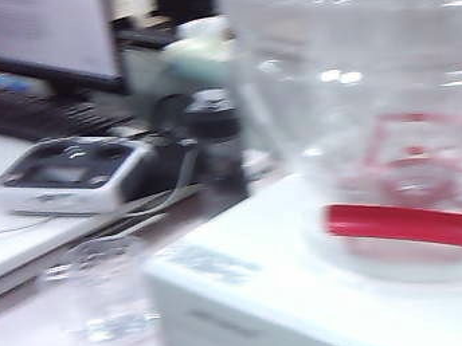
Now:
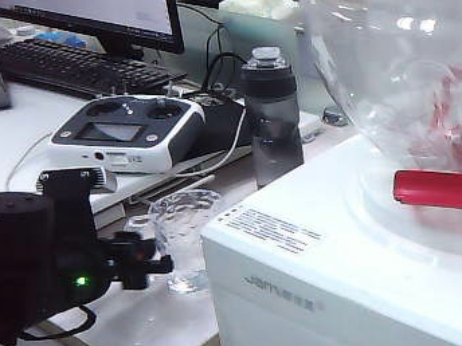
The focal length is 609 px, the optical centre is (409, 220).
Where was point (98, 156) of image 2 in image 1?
[44, 198]
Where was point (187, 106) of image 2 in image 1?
[133, 148]
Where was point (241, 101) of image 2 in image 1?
[185, 142]
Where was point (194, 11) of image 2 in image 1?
[139, 54]
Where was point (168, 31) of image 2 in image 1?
[113, 74]
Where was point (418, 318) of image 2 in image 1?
[350, 341]
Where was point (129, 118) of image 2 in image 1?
[75, 160]
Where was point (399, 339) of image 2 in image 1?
out of view
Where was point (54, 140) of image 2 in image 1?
out of view
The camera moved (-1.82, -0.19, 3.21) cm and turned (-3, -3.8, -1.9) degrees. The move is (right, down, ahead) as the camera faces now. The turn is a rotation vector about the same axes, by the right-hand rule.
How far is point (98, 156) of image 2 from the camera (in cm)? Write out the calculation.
Same point in image 1: (44, 198)
Lens distortion: small
Without the rotation = (44, 198) rotated by (3, 3.8, 1.9) degrees = (97, 156)
Disparity in x = 97 - 98 = -1 px, too small to triangulate
Depth: about 78.7 cm
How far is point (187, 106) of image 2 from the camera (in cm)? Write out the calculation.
Same point in image 1: (133, 148)
Lens distortion: small
Without the rotation = (133, 148) rotated by (3, 3.8, 1.9) degrees = (181, 110)
Disparity in x = 181 - 187 = -6 px, too small to triangulate
Depth: about 86.6 cm
